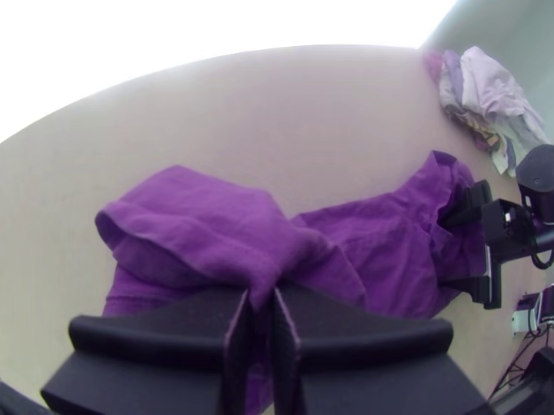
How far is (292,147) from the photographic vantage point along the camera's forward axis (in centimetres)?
32.4

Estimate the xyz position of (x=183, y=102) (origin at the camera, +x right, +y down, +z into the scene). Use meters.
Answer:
(-0.118, -0.135, 0.306)

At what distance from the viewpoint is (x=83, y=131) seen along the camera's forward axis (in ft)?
0.850

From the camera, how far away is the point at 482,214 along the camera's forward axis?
0.824ft

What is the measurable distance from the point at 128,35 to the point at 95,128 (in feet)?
0.909

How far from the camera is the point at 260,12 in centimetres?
43.9

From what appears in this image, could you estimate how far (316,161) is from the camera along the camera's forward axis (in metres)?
0.326

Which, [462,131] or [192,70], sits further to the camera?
[462,131]

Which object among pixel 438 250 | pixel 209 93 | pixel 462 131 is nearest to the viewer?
pixel 438 250

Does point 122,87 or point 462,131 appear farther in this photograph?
point 462,131

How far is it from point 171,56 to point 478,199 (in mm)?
500

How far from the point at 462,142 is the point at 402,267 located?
1.200ft

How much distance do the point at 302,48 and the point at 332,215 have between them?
0.303 meters

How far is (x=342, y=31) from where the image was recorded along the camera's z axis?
20.71 inches

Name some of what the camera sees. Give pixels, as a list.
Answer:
- t-shirt (216, 222)

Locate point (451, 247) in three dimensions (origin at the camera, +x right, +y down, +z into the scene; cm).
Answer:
(23.5, 5.2, 29.8)

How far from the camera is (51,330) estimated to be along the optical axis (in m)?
0.182

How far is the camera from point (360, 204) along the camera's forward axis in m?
0.303
